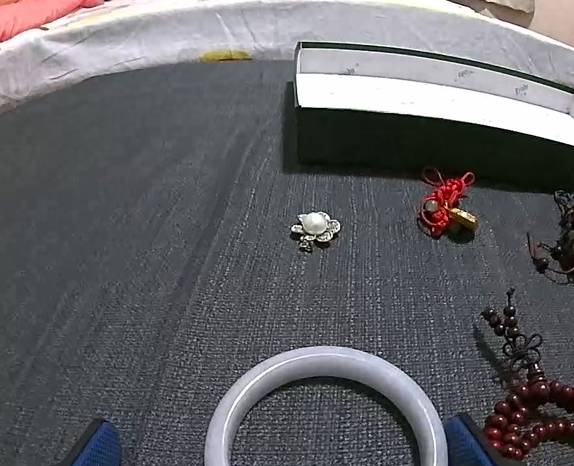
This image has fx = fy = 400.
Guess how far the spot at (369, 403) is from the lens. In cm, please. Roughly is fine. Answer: Around 11 cm.
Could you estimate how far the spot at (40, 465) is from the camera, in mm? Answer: Somewhere near 93 mm.
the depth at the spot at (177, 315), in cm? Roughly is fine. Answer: I'd estimate 14 cm.
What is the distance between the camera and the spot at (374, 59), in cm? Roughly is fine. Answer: The camera is 38 cm from the spot at (374, 59).
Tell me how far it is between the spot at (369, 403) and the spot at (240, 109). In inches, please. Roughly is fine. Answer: 11 in
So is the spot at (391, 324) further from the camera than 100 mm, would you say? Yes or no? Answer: yes
